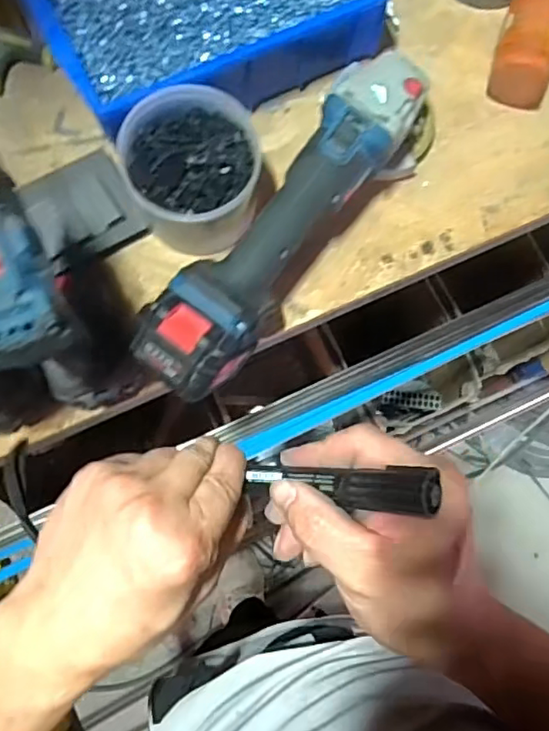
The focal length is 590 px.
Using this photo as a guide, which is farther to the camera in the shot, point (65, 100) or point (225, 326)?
point (65, 100)

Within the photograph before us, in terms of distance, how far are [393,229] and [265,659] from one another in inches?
15.97

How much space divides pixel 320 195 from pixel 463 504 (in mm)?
306

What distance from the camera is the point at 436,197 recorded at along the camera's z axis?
0.591 m

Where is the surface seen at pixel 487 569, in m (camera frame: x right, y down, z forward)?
(0.537, 0.515, 1.441)

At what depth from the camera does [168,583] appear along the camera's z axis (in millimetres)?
252

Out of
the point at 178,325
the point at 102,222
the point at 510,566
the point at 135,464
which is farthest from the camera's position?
the point at 510,566

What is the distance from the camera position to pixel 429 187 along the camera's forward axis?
0.592m

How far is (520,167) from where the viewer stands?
60.0cm

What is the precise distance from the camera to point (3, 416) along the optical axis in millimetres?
489

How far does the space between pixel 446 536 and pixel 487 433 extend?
4.031 ft

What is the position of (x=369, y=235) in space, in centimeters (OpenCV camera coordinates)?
(9.3, -12.6, 58.1)

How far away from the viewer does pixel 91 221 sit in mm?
545

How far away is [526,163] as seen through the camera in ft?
1.964

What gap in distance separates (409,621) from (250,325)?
0.263 meters

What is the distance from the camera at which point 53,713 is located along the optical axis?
26.9 cm

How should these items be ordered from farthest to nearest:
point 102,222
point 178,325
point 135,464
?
point 102,222 > point 178,325 > point 135,464

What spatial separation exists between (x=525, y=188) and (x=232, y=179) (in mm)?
305

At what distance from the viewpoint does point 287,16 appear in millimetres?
551

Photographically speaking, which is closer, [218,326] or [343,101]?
[218,326]

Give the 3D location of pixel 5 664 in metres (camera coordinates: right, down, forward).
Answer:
(-0.125, 0.140, 0.267)

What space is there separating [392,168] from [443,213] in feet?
0.238
